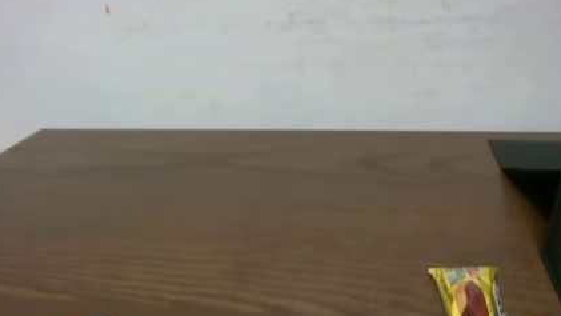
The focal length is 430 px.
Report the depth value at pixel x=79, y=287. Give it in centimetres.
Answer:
about 37.2 cm
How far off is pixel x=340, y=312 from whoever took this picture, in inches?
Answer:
about 12.4 in
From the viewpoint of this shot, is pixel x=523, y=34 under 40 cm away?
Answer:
nope
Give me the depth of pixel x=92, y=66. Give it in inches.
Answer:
about 28.2 in
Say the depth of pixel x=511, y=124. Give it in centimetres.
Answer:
about 61.0 cm
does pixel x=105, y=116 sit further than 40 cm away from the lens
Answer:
yep
